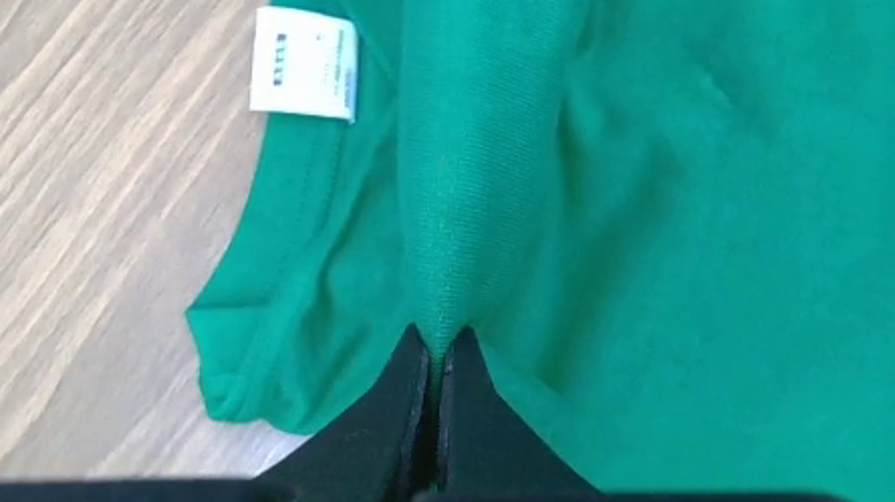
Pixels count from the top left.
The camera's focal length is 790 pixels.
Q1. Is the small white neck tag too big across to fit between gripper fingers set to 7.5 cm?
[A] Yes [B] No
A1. [B]

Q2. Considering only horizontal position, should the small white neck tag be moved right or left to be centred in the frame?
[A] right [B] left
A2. [A]

